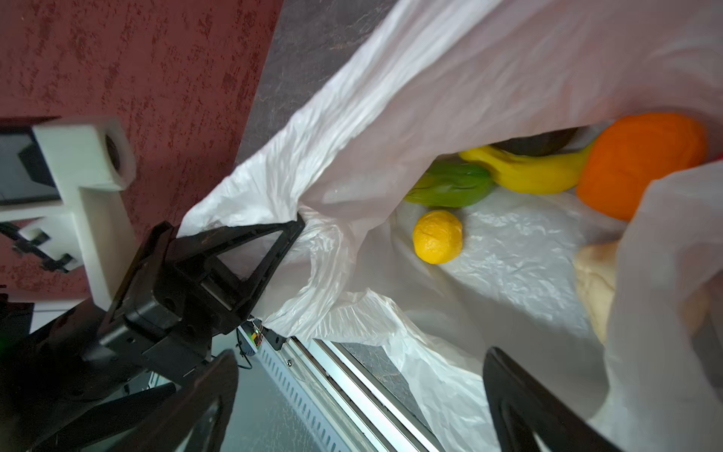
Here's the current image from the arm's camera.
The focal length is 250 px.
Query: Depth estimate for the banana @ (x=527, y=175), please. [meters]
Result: 0.235 m
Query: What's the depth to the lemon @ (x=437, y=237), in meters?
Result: 0.262 m
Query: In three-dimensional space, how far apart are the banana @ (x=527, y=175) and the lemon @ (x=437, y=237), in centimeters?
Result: 9.7 cm
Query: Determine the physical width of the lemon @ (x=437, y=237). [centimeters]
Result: 5.1 cm
